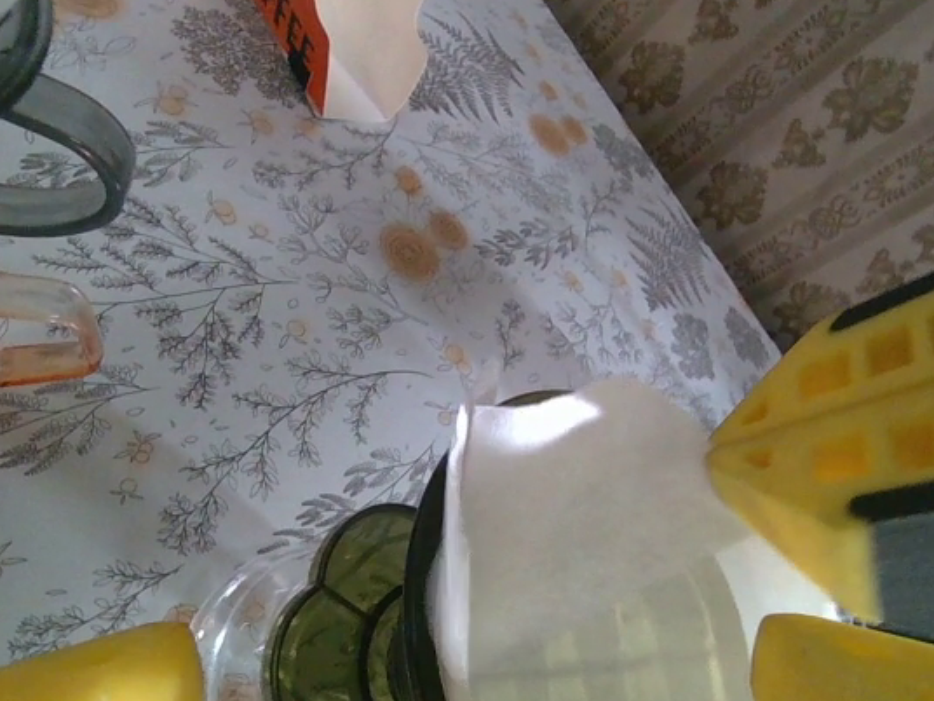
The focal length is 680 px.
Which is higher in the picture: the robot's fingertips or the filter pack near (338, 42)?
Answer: the filter pack near (338, 42)
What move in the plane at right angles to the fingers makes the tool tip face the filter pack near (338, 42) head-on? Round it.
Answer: left: 7 centimetres and up: 9 centimetres
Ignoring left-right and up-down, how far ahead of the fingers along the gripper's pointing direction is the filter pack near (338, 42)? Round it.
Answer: ~34 centimetres
